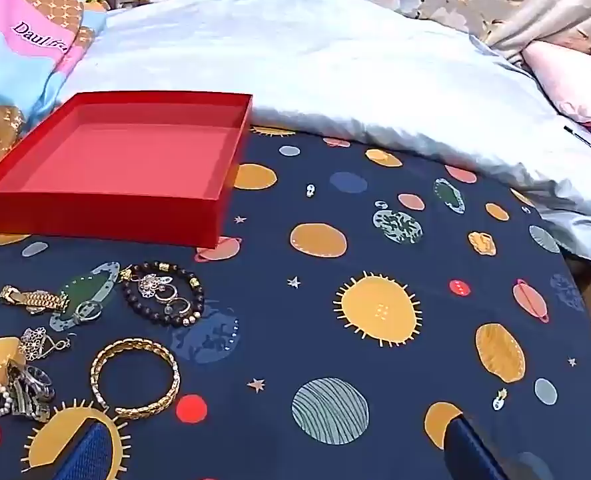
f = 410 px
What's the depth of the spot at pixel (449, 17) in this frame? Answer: 108.0 centimetres
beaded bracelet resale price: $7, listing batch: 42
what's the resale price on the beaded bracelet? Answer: The resale price is $7.
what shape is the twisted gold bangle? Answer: It's a round ring, open in the middle.
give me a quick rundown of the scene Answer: A red open-topped box sits on dark navy fabric printed with planets, suns and stars. Assorted jewelry, including a gold bangle and a dark beaded bracelet, lies in front of it on the left. Pale bedding runs along the back, and two dark gripper tips show at the bottom edge.
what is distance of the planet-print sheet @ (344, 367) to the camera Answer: 26.8 centimetres
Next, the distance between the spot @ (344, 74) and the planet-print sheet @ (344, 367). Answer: 52.9 centimetres
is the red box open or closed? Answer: open at the top
